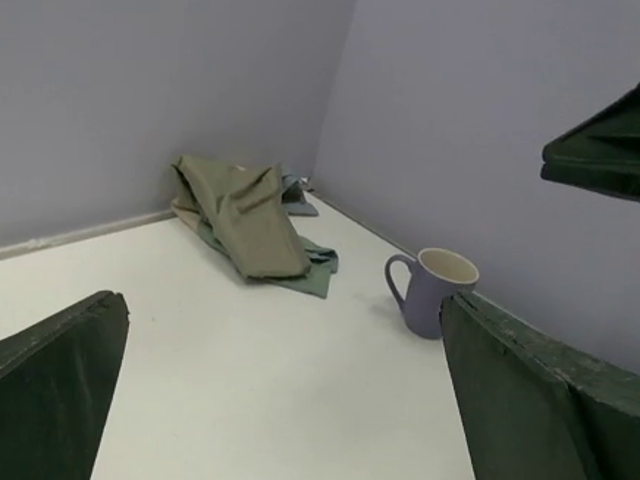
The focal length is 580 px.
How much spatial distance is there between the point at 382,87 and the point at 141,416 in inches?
26.81

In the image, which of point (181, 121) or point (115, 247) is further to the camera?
point (181, 121)

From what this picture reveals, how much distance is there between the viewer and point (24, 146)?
26.92 inches

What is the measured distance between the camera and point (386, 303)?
825 millimetres

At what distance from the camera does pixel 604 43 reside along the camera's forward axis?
750 millimetres

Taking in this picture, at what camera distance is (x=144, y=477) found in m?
0.492

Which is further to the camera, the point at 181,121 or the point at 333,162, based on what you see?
the point at 333,162

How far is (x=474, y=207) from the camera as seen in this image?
36.71 inches

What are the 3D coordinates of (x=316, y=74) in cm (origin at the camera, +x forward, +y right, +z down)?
(101.3, -0.7, -29.4)

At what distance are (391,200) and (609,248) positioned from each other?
37.0 centimetres

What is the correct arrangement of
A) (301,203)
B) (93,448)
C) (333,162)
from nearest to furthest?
1. (93,448)
2. (301,203)
3. (333,162)

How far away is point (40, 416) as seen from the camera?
3.92 inches

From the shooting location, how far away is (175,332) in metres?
0.660

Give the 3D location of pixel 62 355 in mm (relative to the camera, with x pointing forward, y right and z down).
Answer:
(109, -50, 22)

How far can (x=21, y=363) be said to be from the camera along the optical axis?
0.093 meters

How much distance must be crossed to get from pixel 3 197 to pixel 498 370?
0.735 metres

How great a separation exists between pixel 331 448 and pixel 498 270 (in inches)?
18.87

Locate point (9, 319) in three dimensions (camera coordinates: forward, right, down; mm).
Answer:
(623, -343, 87)

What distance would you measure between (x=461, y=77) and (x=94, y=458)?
867mm

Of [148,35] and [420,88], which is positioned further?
[420,88]

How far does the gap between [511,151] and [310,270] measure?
35.2cm

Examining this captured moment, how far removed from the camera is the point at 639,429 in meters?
0.062

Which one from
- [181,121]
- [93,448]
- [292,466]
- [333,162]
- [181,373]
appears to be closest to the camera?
[93,448]
